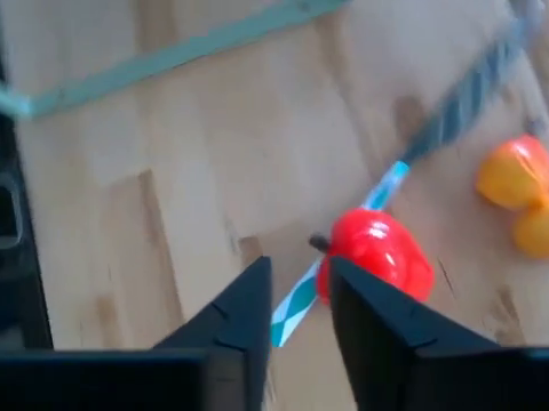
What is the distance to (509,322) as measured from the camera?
0.184 meters

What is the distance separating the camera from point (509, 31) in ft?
0.642

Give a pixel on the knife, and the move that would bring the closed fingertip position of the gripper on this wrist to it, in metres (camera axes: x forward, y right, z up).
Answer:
[447, 103], offset (0.090, 0.084, 0.074)

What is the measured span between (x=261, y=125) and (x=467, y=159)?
11.4cm

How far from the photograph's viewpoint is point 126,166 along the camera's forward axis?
9.28 inches

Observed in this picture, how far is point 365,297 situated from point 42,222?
0.242 metres

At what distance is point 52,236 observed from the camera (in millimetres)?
243

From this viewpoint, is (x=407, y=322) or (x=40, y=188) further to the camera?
(x=40, y=188)

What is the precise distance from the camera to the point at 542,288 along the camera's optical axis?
18.2cm

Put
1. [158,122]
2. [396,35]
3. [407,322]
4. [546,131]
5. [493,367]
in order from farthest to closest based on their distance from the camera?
[158,122] → [396,35] → [546,131] → [407,322] → [493,367]

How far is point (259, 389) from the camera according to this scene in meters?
0.076

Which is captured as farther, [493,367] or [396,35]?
[396,35]

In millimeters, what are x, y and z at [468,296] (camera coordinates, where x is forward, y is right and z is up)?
(189, 99, -46)

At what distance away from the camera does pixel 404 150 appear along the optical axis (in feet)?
0.660

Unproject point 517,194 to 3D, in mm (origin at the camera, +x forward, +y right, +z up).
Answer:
(169, 111, 5)

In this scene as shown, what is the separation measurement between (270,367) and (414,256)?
10.0 centimetres

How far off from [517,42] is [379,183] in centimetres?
10.3

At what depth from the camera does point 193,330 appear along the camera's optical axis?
6.3cm
